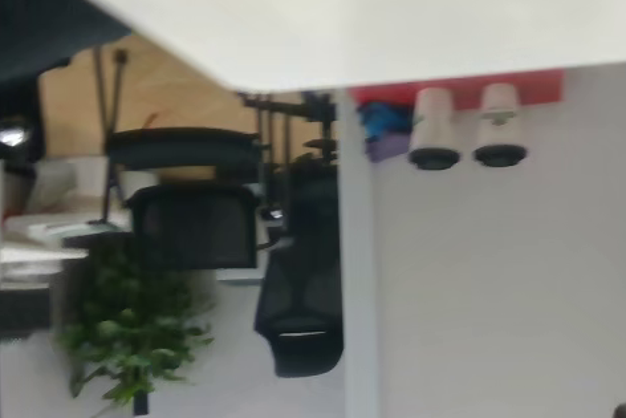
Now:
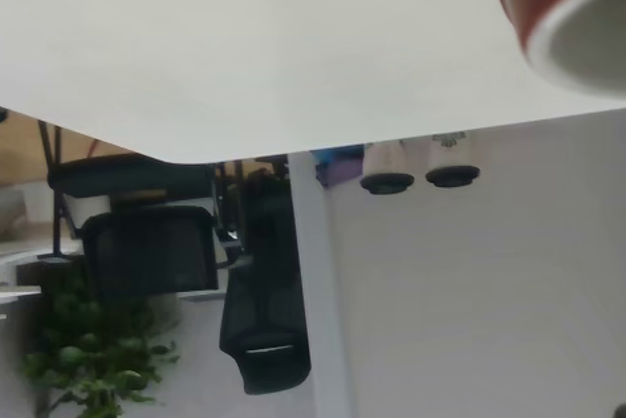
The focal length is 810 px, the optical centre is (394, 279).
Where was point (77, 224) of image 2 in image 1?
[126, 195]
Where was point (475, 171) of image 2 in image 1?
[523, 152]
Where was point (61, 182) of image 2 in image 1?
[116, 151]
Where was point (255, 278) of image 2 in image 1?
[294, 262]
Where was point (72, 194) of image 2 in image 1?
[124, 164]
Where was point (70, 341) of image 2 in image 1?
[109, 315]
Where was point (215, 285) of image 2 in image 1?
[254, 265]
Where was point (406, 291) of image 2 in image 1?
[445, 269]
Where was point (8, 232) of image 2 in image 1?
[58, 204]
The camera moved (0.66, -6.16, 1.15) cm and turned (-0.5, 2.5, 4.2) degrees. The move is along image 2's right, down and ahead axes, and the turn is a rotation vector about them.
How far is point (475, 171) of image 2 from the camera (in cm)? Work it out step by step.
Same point in image 1: (523, 152)
Lens distortion: small
Corrected for the turn = (523, 152) rotated by (0.5, -2.5, -4.2) degrees = (477, 138)
Shift in y = 138 − 171 = -33 px
Pixels from centre = 138 − 279 = -141 px
Depth = (focal length × move down − pixels from centre × move ahead) ÷ shift = (810 × (-6.16) − (-141) × 1.15) ÷ (-33) = (-4989.6 − (-162.15)) ÷ (-33) = -4827.45 ÷ (-33) = 146.3 cm
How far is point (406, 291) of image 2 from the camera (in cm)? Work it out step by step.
Same point in image 1: (445, 269)
Lens distortion: small
Corrected for the turn = (445, 269) rotated by (0.5, -2.5, -4.2) degrees = (409, 260)
Shift in y = 260 − 291 = -31 px
Pixels from centre = 260 − 279 = -19 px
Depth = (focal length × move down − pixels from centre × move ahead) ÷ shift = (810 × (-6.16) − (-19) × 1.15) ÷ (-31) = (-4989.6 − (-21.85)) ÷ (-31) = -4967.75 ÷ (-31) = 160.2 cm
